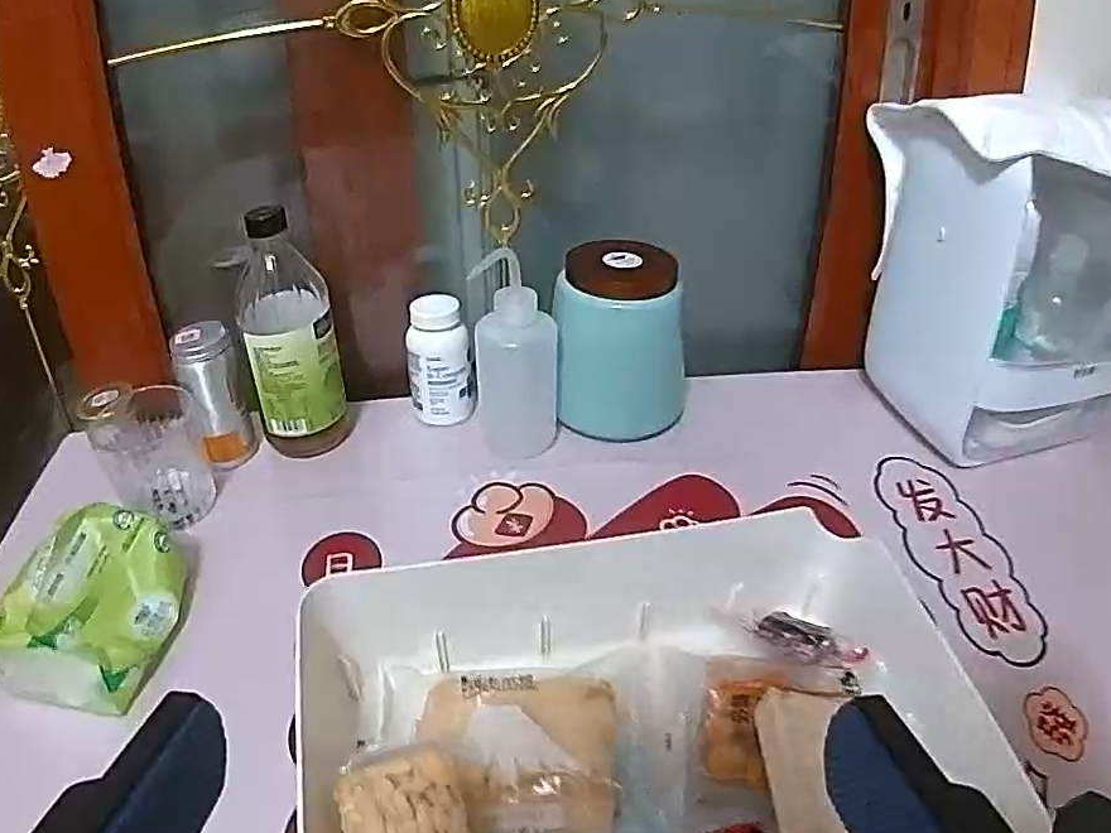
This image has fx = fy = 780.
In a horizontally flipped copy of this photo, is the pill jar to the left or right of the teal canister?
Right
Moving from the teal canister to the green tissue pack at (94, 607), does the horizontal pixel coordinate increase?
No
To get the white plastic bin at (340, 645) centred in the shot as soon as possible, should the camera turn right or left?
Left
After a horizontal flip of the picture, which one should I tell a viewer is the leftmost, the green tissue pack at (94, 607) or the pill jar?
The pill jar
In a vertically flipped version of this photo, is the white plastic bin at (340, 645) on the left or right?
Left
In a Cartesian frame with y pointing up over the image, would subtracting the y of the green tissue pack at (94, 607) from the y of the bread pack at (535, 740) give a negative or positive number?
Negative
